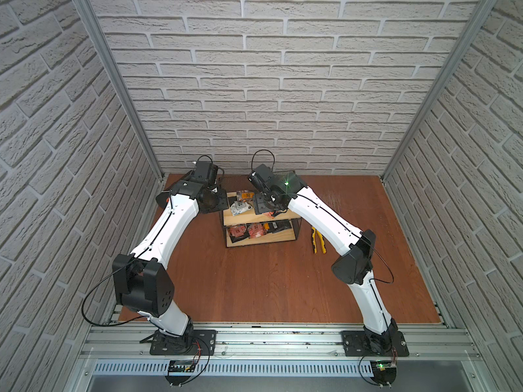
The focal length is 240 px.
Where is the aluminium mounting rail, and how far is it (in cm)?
(247, 347), 75.6 cm
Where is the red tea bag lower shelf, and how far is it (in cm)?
(236, 231), 99.3 cm
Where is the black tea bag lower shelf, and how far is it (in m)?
(275, 226), 1.009 m
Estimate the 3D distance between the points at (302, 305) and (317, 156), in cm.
69.4
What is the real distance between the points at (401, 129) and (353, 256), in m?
0.82
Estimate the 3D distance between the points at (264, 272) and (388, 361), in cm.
47.8
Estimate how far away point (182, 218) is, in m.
0.53
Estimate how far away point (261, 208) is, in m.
0.76
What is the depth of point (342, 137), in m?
1.09
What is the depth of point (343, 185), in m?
1.21
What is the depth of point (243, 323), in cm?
81.4
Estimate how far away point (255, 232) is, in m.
0.99
